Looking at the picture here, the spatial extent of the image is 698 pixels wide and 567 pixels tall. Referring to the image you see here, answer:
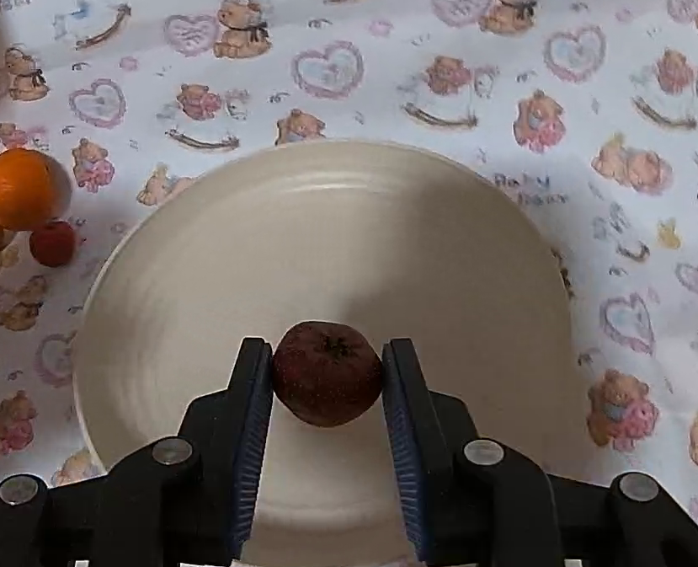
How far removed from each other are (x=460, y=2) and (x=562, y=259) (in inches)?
5.08

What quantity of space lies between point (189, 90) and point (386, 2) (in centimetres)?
11.2

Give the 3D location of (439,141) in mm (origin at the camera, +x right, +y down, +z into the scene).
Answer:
(50, -76, 270)

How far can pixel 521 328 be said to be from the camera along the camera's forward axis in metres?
0.191

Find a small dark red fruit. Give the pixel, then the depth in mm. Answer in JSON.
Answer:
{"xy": [329, 372], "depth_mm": 117}

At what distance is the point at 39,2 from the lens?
0.650ft

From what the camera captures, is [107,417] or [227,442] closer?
[227,442]

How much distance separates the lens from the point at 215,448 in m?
0.086

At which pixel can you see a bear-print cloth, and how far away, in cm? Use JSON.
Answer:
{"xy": [620, 88], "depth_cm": 23.9}

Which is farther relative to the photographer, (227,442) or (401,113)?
(401,113)

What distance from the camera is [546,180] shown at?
10.11 inches

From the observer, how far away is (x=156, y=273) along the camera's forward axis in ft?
0.746

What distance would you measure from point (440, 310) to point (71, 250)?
0.646 ft

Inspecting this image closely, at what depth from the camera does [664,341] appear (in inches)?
7.97

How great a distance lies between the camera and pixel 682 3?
0.667 feet

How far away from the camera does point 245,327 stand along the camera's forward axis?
0.716 ft

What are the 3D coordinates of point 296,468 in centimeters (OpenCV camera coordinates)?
(-1.8, 6.8, 18.1)

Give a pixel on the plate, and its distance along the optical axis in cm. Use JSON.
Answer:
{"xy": [327, 242], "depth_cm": 23.6}

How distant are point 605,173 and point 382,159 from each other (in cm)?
13.1

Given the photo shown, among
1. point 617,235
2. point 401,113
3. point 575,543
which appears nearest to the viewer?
point 575,543
